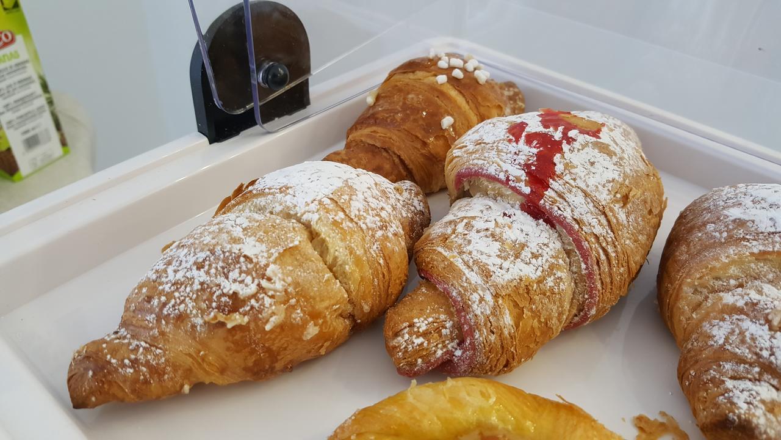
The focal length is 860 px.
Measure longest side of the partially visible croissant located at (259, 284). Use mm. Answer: 150 millimetres
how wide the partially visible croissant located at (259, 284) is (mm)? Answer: 64 millimetres
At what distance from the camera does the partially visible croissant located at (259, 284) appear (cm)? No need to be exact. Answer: 31 centimetres
